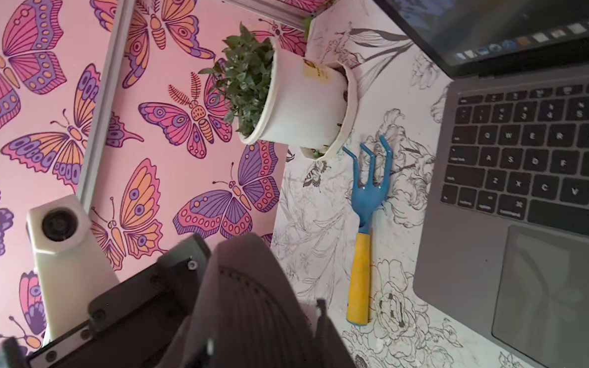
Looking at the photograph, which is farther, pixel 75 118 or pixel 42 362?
pixel 75 118

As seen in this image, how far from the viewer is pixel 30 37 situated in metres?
0.56

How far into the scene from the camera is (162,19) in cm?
65.4

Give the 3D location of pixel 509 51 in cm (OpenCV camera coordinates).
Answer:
(17.7, -10.5, 29.3)

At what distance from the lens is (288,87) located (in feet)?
1.57

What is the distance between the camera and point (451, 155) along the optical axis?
1.163ft

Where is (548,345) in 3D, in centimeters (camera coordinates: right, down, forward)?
(17.4, 10.2, 26.9)

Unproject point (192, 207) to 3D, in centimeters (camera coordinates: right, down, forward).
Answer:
(-22.8, 4.6, 73.0)

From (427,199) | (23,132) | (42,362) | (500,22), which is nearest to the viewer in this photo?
(42,362)

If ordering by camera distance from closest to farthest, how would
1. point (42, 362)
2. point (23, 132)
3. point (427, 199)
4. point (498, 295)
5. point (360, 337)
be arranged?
1. point (42, 362)
2. point (498, 295)
3. point (427, 199)
4. point (360, 337)
5. point (23, 132)

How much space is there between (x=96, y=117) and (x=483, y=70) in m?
0.63

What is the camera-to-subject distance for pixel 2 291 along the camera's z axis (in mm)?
601

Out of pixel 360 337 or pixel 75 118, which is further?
pixel 75 118

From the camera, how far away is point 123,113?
0.65 metres

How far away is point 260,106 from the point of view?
0.49m

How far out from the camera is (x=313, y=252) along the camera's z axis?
0.58 meters

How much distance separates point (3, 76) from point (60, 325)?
0.60 meters

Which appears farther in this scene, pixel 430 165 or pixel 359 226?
pixel 359 226

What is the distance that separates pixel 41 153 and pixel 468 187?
0.70 metres

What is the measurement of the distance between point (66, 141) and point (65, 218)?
1.616 ft

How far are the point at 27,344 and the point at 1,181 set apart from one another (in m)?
0.30

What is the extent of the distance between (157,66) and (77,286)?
55.6 centimetres

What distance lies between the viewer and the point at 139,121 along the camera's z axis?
66.1 cm
